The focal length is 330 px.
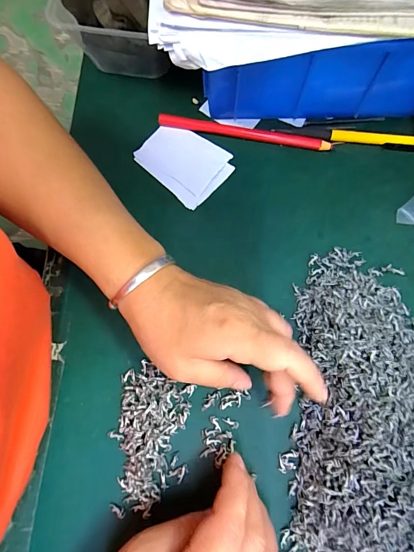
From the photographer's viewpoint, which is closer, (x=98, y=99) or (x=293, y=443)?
(x=293, y=443)

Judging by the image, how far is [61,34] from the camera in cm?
135.3

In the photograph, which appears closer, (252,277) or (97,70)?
(252,277)

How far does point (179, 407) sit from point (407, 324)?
18.6 centimetres

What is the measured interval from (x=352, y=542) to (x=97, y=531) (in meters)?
0.167

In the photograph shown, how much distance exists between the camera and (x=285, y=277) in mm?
275

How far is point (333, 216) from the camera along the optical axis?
28.9 centimetres

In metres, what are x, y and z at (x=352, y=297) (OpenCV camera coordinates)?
(0.112, 0.016, 0.256)

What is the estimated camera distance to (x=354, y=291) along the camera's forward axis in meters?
0.259

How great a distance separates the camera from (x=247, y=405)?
9.80 inches

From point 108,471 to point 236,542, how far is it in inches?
4.19

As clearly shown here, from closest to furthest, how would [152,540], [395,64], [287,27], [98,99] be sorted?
[152,540], [287,27], [395,64], [98,99]

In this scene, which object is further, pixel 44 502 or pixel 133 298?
pixel 44 502

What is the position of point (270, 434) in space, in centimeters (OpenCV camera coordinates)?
(4.7, 11.7, 24.5)

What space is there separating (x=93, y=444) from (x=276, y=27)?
318mm

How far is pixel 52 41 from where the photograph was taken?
1354mm

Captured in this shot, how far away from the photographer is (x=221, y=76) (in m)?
0.291

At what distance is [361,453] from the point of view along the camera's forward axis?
0.214m

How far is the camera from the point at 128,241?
0.217 meters

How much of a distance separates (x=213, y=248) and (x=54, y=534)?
0.775 feet

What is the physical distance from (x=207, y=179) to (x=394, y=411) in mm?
230

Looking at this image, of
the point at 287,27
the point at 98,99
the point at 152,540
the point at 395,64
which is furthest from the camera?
the point at 98,99

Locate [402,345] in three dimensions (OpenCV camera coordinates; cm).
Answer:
(14.7, 5.2, 25.0)
